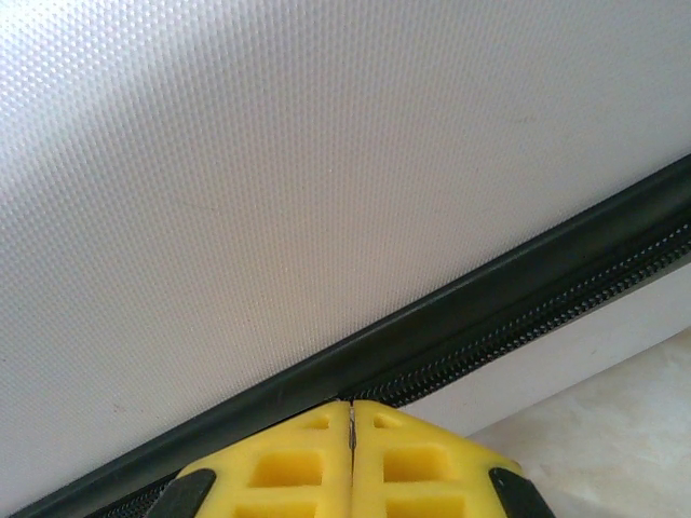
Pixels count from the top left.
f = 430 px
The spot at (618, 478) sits 162 millimeters from the camera.
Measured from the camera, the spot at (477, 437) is 196 millimeters away.
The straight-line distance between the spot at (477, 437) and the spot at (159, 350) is 160 millimeters.
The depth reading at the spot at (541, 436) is 184 millimeters.
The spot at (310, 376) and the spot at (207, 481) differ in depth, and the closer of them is the spot at (207, 481).
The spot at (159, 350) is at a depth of 88 millimeters.
